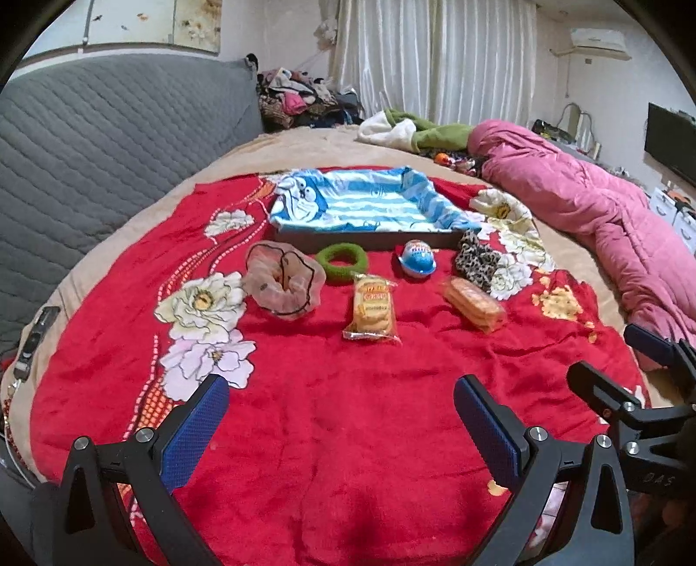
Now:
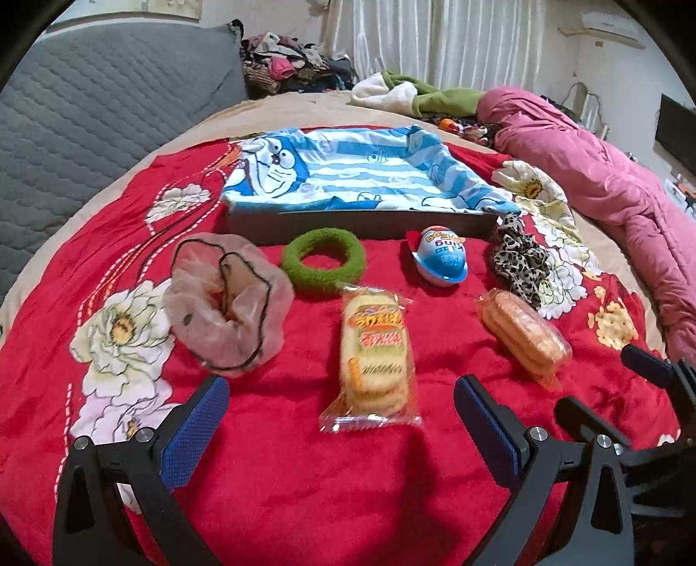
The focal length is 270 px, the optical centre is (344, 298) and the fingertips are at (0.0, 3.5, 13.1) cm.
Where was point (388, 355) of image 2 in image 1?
[379, 303]
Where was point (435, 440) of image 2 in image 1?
[406, 348]
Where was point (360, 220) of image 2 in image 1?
[365, 238]
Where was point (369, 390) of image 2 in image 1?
[369, 317]
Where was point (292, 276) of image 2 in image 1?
[324, 268]
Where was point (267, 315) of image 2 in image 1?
[311, 285]
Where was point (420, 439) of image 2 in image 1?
[398, 348]
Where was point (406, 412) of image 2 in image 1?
[389, 333]
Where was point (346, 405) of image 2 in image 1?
[357, 326]
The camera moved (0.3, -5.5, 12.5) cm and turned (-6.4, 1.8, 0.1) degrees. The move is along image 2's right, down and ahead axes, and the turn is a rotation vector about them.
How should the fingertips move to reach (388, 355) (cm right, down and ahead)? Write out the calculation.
Same point in image 1: (379, 303)
Lens distortion: small
Without the rotation = (379, 303) rotated by (6.4, -1.8, -0.1) degrees = (371, 273)
Parallax in y = 273 − 355 = -82 px
Pixels from centre = 273 − 298 = -25 px
Depth = (focal length × move down − pixels from centre × move ahead) ÷ parallax = (270 × (-5.5) − (-25) × 12.5) ÷ (-82) = (-1485 − (-312.5)) ÷ (-82) = -1172.5 ÷ (-82) = 14.3 cm
Right of the camera = (x − centre x) × depth ÷ focal length = (388 − 344) × 14.3 ÷ 270 = 2.3 cm
Down from the camera = (y − centre y) × depth ÷ focal length = (355 − 298) × 14.3 ÷ 270 = 3.0 cm
From the fingertips = (right, down, depth) − fingertips = (2.3, 3.0, 14.3) − (0.0, 3.5, 13.1) = (2.3, -0.5, 1.2) cm
If I closed now, would that point be between the fingertips? maybe
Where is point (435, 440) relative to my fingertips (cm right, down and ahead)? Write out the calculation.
Same point in image 1: (406, 348)
Lens distortion: too large to triangulate
Depth by eye ≈ 12.6 cm
Right of the camera ≈ 4.9 cm
Down from the camera ≈ 7.7 cm
From the fingertips = (right, down, depth) − fingertips = (4.9, 7.7, 12.6) − (0.0, 3.5, 13.1) = (4.9, 4.2, -0.5) cm
If I closed now, would that point be between the fingertips? no
